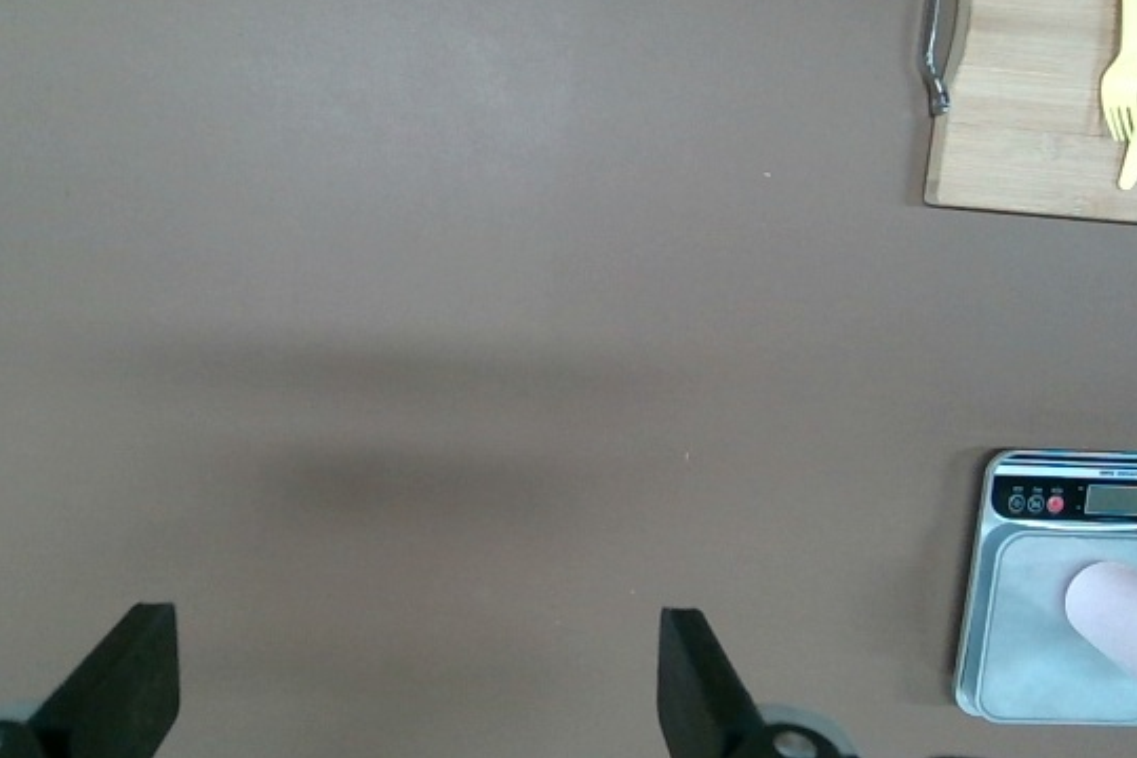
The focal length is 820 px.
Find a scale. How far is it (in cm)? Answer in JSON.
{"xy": [1060, 512], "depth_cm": 57.7}
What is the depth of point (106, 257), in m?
0.529
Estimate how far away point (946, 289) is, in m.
0.567
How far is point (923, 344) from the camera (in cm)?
57.2
